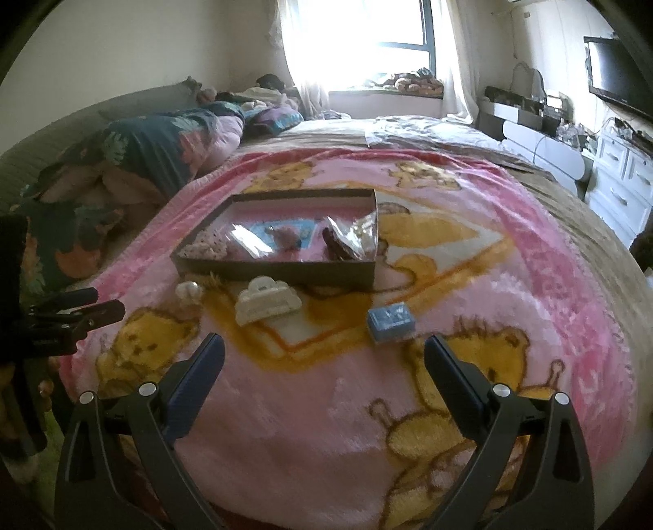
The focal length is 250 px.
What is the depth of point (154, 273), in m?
0.370
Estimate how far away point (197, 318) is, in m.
0.280
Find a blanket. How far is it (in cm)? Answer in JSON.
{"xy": [318, 427], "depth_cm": 17.6}
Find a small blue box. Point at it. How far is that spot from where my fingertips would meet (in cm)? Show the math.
Where the fingertips would meet: at (326, 336), depth ≈ 12.9 cm
Small blue box: at (391, 323), depth ≈ 22.7 cm
Ahead = object depth - fingertip depth = 22.7 - 12.9 = 9.8 cm
Right of the fingertips ≈ 6.2 cm
Down from the fingertips ≈ 1.6 cm
Total distance = √(ahead² + right² + down²) = √(9.8² + 6.2² + 1.6²) = 11.7 cm
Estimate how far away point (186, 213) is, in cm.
55.4
